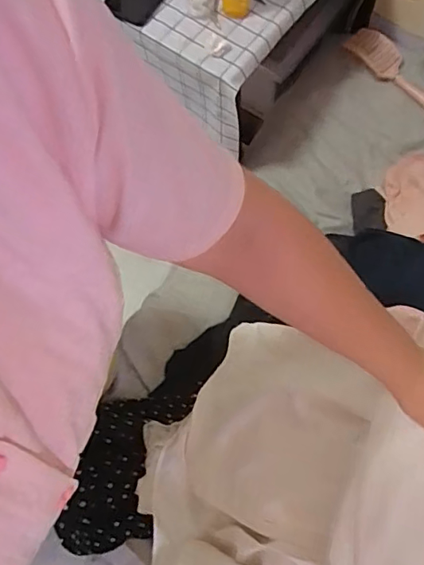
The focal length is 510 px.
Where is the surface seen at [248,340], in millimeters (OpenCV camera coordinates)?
(59, 86, 761)

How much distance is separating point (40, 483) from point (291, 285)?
0.670ft

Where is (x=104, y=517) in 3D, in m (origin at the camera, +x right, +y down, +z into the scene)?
(-0.144, 0.326, 0.740)

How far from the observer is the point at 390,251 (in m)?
0.720

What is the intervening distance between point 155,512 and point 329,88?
0.815 m

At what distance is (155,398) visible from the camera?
2.818 feet

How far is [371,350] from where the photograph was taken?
401 mm

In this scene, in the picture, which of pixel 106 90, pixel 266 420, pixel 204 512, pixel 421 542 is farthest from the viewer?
pixel 204 512

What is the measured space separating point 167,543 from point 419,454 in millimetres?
404

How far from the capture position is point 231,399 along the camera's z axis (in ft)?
2.278

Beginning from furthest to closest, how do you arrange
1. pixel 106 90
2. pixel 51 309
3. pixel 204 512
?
pixel 204 512 > pixel 51 309 > pixel 106 90

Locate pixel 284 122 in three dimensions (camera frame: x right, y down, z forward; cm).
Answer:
(15.2, -32.6, 102.1)

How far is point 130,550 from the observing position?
81.6 cm

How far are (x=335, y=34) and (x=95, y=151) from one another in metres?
1.026

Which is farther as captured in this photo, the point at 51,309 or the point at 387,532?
the point at 387,532

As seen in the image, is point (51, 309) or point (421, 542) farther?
point (421, 542)

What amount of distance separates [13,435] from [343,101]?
90.4 cm

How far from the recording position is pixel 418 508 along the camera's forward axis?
450 millimetres

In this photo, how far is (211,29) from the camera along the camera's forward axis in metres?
0.785

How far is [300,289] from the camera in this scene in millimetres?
377

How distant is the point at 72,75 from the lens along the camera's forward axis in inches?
8.33

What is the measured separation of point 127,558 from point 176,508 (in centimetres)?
17.0

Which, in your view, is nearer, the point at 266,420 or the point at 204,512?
the point at 266,420
